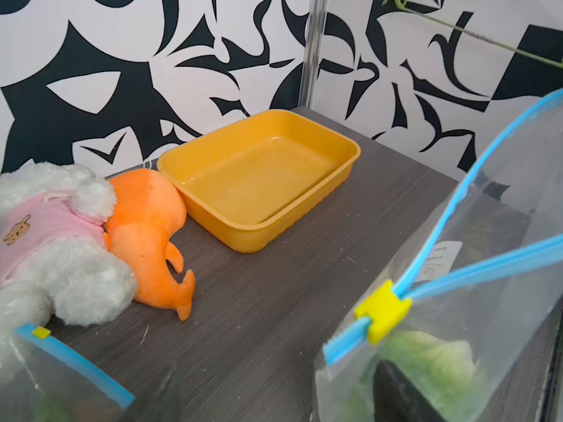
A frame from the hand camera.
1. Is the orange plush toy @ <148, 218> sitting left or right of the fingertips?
Left, I think.
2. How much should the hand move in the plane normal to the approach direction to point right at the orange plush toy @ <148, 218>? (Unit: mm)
The sideways and vertical offset from the gripper's axis to the orange plush toy @ <148, 218> is 165 mm to the left and 107 mm down.
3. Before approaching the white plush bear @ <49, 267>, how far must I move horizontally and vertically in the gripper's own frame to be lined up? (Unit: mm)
The in-plane displacement from the gripper axis to the white plush bear @ <49, 267> amounts to 230 mm to the left and 104 mm down.
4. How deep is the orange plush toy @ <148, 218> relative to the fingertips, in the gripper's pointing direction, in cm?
Roughly 29 cm ahead of the tips.
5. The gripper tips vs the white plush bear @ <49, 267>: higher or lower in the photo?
In the photo, the gripper tips appear lower than the white plush bear @ <49, 267>.
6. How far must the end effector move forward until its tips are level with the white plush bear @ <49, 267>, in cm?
Looks like 19 cm.
